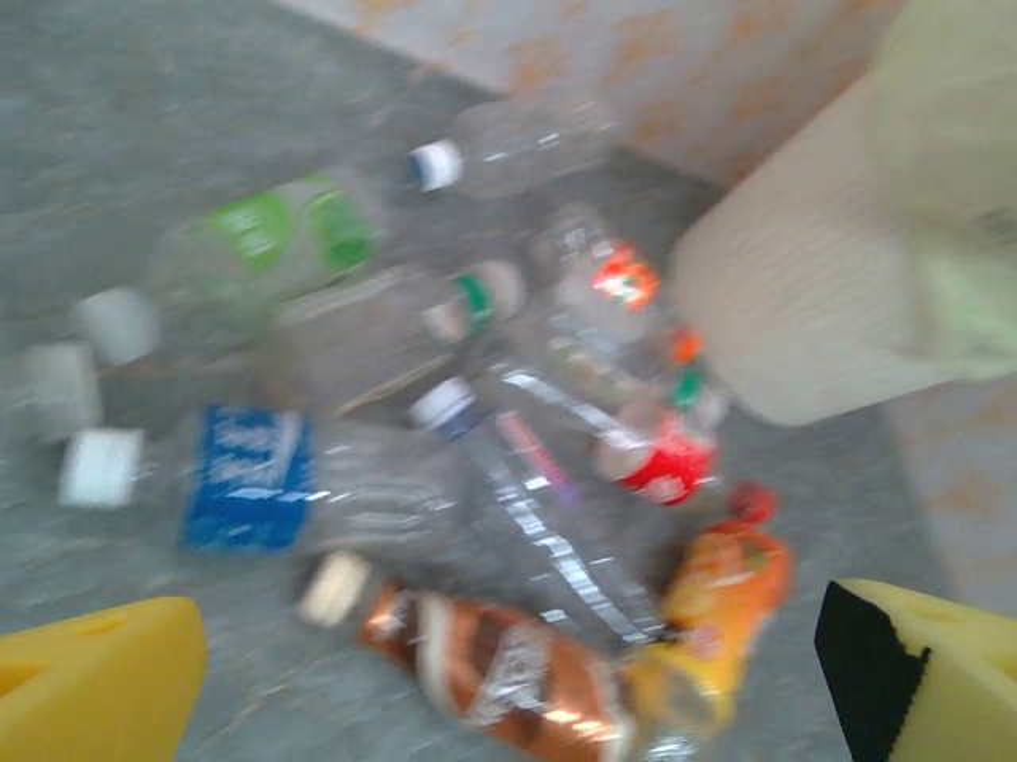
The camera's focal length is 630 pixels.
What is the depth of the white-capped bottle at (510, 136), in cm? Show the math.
Real size ≈ 6.5 cm
Endpoints: (503, 100), (521, 190)
Apparent size = √((521 − 503)² + (190 − 100)²) = 92 px
Depth = focal length × real size ÷ apparent size = 630 × 6.5 ÷ 92 = 44.5 cm
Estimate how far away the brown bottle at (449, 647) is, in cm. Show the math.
Real size ≈ 16.5 cm
Endpoints: (311, 582), (632, 734)
Apparent size = √((632 − 311)² + (734 − 582)²) = 355 px
Depth = focal length × real size ÷ apparent size = 630 × 16.5 ÷ 355 = 29.3 cm
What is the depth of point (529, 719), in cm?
27.8
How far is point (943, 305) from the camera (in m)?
0.395
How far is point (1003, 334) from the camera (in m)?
0.383
